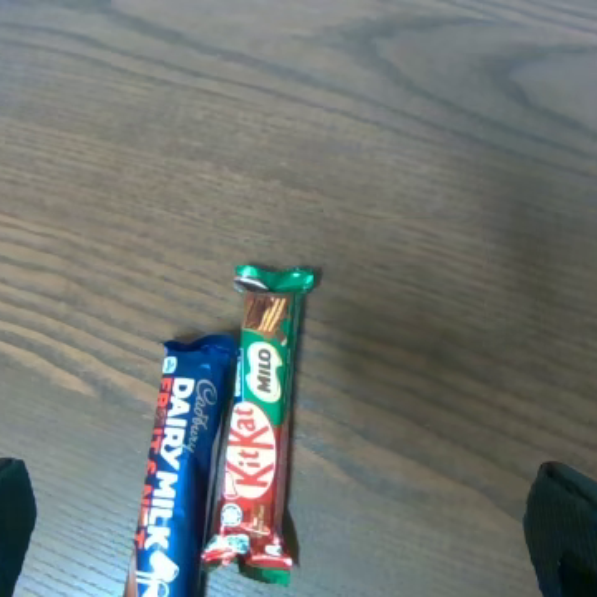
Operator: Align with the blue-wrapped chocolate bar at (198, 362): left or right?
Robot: Left
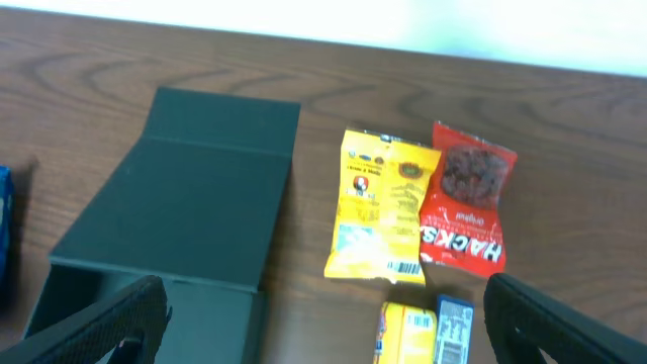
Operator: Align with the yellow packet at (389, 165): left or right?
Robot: Right
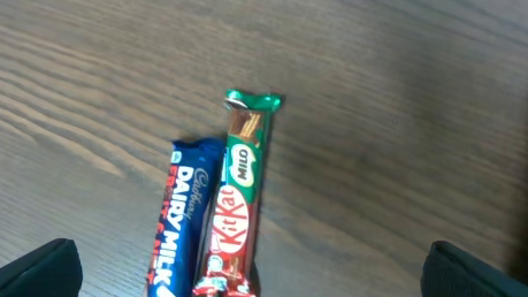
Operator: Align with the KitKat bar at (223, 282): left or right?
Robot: Left
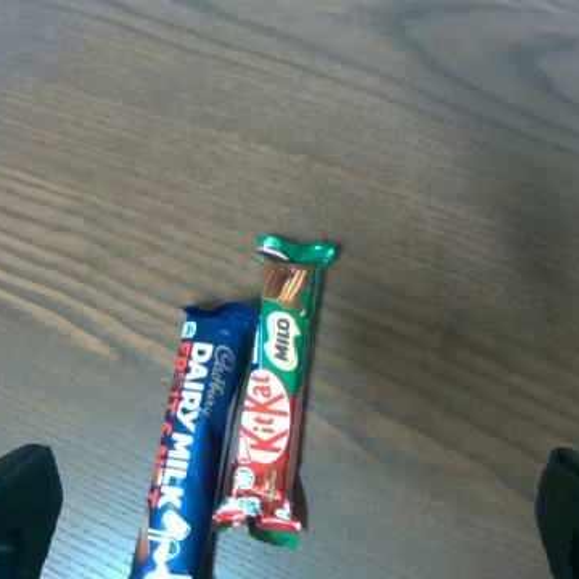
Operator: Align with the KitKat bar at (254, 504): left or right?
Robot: Left
